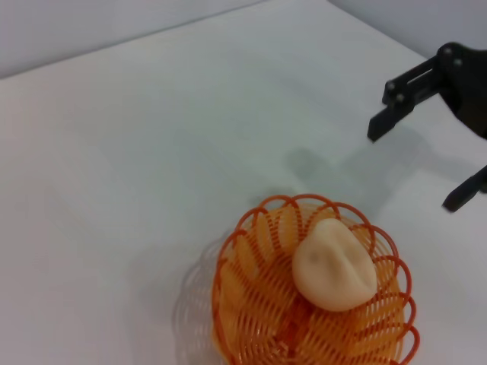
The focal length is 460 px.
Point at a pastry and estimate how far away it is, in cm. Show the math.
Location: (332, 266)
Edge pixels: (303, 239), (365, 301)
Span in the image = sqrt((365 - 303)**2 + (301 - 239)**2) = 88 px
True span ~ 5.9 cm
Distance from the camera = focal length * true span / span in the image = 460 * 5.9 / 88 = 30.8 cm
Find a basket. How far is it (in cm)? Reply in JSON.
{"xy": [251, 303], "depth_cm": 32.4}
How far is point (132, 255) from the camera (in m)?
0.331
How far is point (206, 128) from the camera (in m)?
0.467
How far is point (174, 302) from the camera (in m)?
0.316
